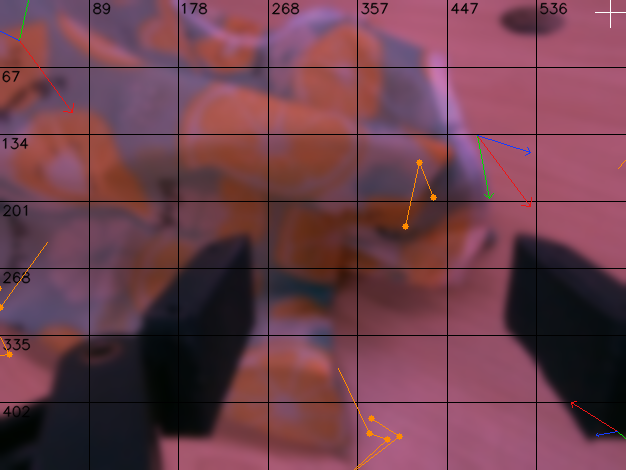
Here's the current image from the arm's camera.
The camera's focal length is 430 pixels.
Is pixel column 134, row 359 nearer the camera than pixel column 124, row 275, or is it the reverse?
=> pixel column 134, row 359
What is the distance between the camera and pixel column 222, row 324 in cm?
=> 8.0
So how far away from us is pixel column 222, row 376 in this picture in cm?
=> 8.0
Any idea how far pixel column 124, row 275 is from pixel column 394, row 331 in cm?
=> 11.8
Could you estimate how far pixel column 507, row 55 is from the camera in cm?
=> 30.0
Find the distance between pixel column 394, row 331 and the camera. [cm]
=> 18.2
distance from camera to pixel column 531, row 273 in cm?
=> 8.6
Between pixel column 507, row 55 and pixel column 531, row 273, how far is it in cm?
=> 27.3
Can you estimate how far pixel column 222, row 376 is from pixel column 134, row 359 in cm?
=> 2.0
